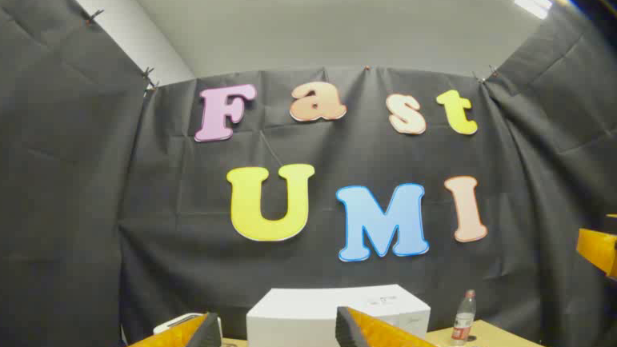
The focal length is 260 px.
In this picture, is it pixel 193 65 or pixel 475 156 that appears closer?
pixel 475 156

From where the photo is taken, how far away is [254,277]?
0.863 m

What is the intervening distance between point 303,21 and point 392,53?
100.6 cm

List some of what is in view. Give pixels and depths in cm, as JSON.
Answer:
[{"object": "white microwave", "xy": [320, 337], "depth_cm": 47.2}]

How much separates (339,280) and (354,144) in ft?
2.108

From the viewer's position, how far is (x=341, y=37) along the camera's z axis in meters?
2.304

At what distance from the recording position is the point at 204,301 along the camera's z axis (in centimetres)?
81.2

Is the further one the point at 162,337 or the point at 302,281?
the point at 302,281

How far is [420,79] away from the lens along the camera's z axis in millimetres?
1315

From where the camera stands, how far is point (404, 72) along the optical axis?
52.70 inches

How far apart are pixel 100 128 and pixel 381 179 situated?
1258 mm

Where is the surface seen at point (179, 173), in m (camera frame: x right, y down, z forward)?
(-0.569, -0.007, 1.035)

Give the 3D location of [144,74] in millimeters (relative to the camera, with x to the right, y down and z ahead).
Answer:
(-952, -717, 1210)

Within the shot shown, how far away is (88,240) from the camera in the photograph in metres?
0.670

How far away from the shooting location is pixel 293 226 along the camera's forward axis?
944 mm

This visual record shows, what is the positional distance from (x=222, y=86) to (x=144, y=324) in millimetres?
1418

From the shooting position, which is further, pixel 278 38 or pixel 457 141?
pixel 278 38

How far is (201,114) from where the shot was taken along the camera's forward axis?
1.195 meters
